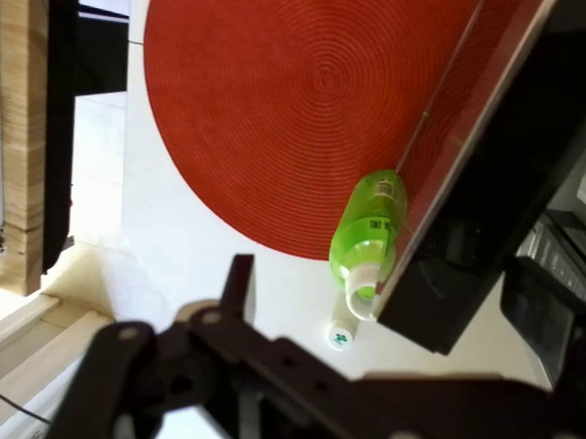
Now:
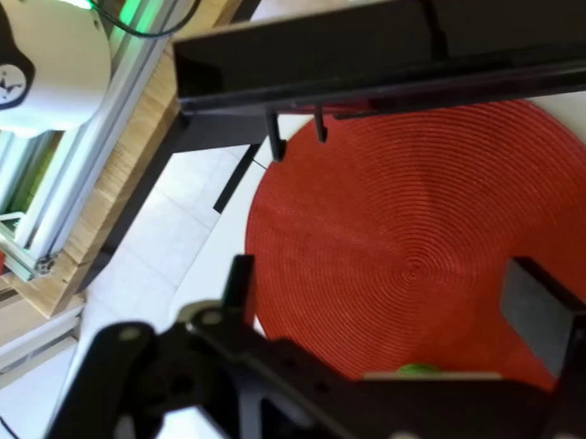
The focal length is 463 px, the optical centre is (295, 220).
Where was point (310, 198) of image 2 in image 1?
[196, 52]
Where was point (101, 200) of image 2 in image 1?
[15, 154]
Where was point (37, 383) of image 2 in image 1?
hidden
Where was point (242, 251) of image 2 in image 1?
[160, 142]
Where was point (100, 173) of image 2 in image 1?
[0, 126]
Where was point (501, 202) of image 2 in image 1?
out of view
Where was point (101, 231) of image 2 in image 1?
[32, 186]
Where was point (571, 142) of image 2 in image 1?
out of view
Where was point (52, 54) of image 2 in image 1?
out of view
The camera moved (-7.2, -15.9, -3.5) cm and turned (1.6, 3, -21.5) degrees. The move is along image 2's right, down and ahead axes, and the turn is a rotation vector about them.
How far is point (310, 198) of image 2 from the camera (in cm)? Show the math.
Same point in image 1: (196, 52)
Lens distortion: small
Without the rotation = (196, 52) rotated by (-1.6, -3, 21.5) degrees = (238, 36)
Shift in y = 36 − 198 = -162 px
Pixels from centre = 36 − 220 = -184 px
Depth = (focal length × move down − pixels from centre × move ahead) / shift = (463 × (-15.9) − (-184) × (-3.5)) / (-162) = (-7361.7 − 644) / (-162) = -8005.7 / (-162) = 49.4 cm
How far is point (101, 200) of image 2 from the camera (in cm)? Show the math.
Same point in image 1: (15, 154)
Lens distortion: small
Without the rotation = (15, 154) rotated by (-1.6, -3, 21.5) degrees = (26, 60)
Shift in y = 60 − 200 = -140 px
Pixels from centre = 60 − 220 = -160 px
Depth = (focal length × move down − pixels from centre × move ahead) / shift = (463 × (-15.9) − (-160) × (-3.5)) / (-140) = (-7361.7 − 560) / (-140) = -7921.7 / (-140) = 56.6 cm
